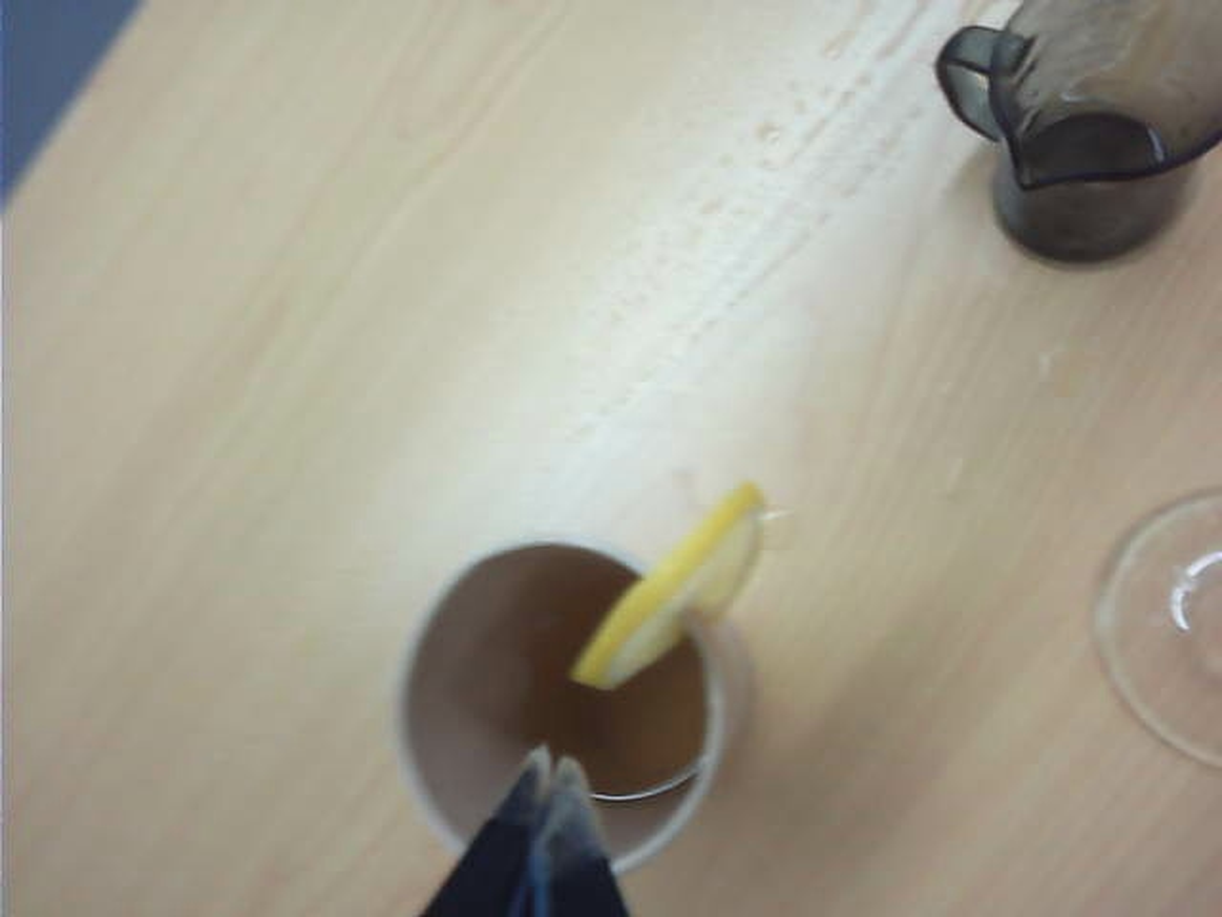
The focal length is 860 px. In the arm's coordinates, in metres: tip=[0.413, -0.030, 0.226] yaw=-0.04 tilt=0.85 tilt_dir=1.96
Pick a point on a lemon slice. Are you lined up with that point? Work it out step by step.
Lemon slice: pixel (697, 577)
Going straight down, the gripper lands at: (856, 733)
Gap right in the picture ≈ -0.008 m
Gap up in the picture ≈ 0.034 m
Picture right, in the arm's axes = (cos(yaw), sin(yaw)) = (cos(-0.04), sin(-0.04)) = (0.999, -0.040)
Picture up, in the arm's axes = (-sin(yaw), cos(yaw)) = (0.040, 0.999)
Move = gap right * picture right + gap up * picture up = -0.008 * (0.999, -0.040) + 0.034 * (0.040, 0.999) = (-0.007, 0.034) m
Target = tip + move = (0.413, -0.030) + (-0.007, 0.034) = (0.406, 0.004) m
Length of the move = sqrt((-0.007)^2 + 0.034^2) = 0.035 m
Lined up (within 0.02 m)? 0.035 >= 0.02, so no
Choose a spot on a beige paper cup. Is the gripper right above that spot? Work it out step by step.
Beige paper cup: pixel (461, 763)
Going straight down, the gripper lands at: (856, 733)
Gap right in the picture ≈ -0.077 m
Gap up in the picture ≈ -0.006 m
Picture right, in the arm's axes = (cos(yaw), sin(yaw)) = (cos(-0.04), sin(-0.04)) = (0.999, -0.040)
Picture up, in the arm's axes = (-sin(yaw), cos(yaw)) = (0.040, 0.999)
Move = gap right * picture right + gap up * picture up = -0.077 * (0.999, -0.040) + (-0.006) * (0.040, 0.999) = (-0.077, -0.003) m
Target = tip + move = (0.413, -0.030) + (-0.077, -0.003) = (0.336, -0.033) m
Length of the move = sqrt((-0.077)^2 + (-0.003)^2) = 0.077 m
Lined up (within 0.02 m)? 0.077 >= 0.02, so no
